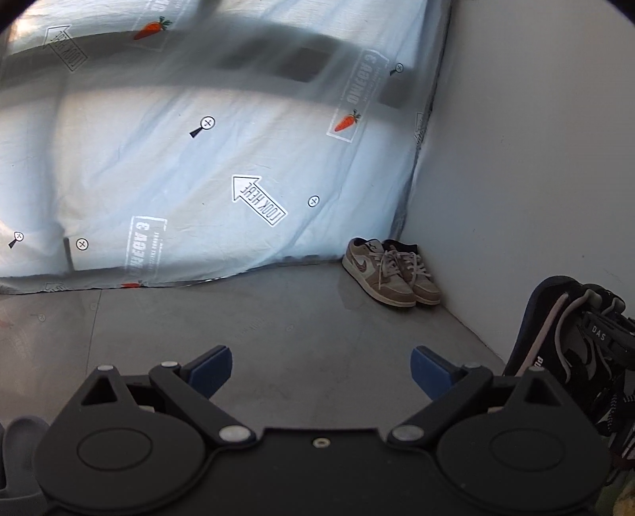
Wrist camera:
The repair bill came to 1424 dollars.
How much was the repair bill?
1424 dollars

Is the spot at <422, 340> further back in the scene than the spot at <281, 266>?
Nope.

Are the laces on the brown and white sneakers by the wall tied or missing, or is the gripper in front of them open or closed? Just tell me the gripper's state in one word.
Open

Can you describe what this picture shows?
A dark gripper with blue-tipped fingers faces a pair of brown and white sneakers on a grey floor, with a printed translucent sheet behind them and a dark shoe or bag-like item with straps on the right.

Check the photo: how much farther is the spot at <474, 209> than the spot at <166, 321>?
14.7 cm.

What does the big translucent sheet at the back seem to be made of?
Thin plastic film

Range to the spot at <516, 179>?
52.5 cm.

